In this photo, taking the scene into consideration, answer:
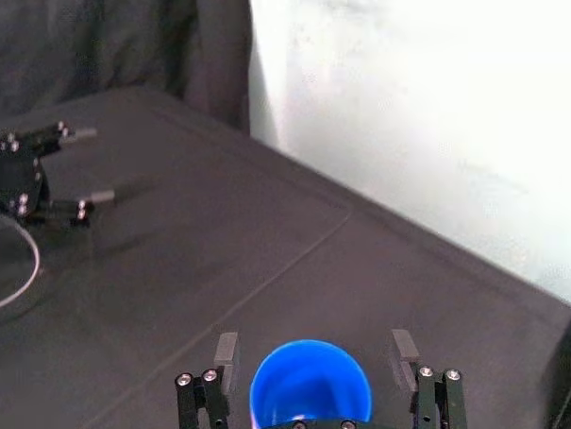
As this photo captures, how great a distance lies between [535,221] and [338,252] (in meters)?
0.403

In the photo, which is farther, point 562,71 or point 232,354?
point 562,71

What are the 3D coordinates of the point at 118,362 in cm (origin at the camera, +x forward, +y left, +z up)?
(31.7, 14.4, -12.7)

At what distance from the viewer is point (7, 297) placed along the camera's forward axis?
1.206ft

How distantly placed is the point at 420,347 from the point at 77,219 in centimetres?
31.9

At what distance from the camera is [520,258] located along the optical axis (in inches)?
25.82

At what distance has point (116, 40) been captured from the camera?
717mm

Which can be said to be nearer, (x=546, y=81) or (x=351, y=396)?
(x=351, y=396)

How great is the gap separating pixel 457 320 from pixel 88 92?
2.490 feet

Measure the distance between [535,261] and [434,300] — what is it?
39.1 cm

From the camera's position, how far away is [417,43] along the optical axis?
0.627 metres

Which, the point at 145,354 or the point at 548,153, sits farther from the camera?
the point at 548,153

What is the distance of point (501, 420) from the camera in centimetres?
28.3

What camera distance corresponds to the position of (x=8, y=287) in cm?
37.6

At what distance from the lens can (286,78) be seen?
2.934 ft

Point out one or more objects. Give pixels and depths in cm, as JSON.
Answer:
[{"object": "blue cup", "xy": [311, 390], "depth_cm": 23.9}]

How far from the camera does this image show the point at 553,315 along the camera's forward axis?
1.173 ft

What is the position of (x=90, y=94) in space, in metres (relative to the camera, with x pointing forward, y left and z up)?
(0.748, 0.390, 0.238)
